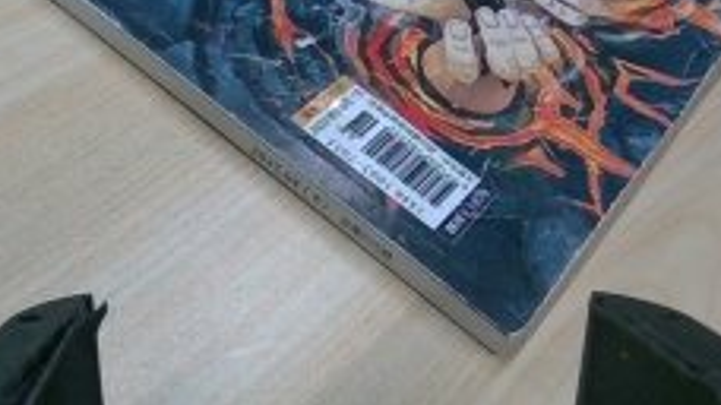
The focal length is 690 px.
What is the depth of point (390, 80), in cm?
15.9
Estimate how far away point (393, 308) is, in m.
0.14
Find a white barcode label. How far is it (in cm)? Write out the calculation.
Position in the image: (365, 134)
Edges: (319, 99), (457, 205)
Size in the image = √((457 − 319)² + (205 − 99)²) = 174 px
Physical size ≈ 3.8 cm
Depth = focal length × physical size / size in the image = 690 × 3.8 / 174 = 15.1 cm
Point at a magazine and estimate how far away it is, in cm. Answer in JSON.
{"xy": [447, 55], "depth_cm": 16.6}
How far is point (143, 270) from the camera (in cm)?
13.3
